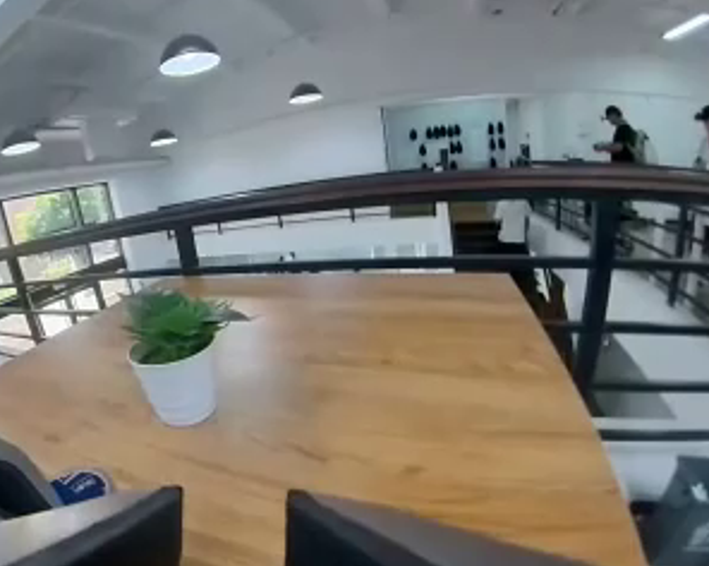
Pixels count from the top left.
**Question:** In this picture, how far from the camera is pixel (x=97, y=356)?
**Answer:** About 547 mm

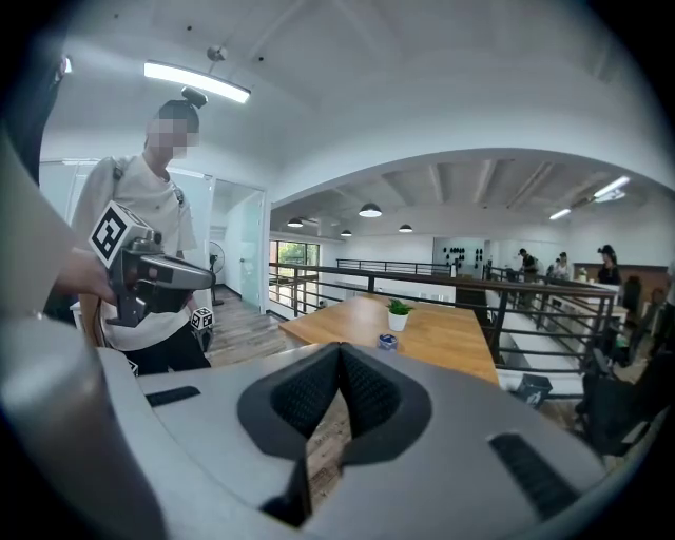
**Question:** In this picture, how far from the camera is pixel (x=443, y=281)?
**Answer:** About 1248 mm

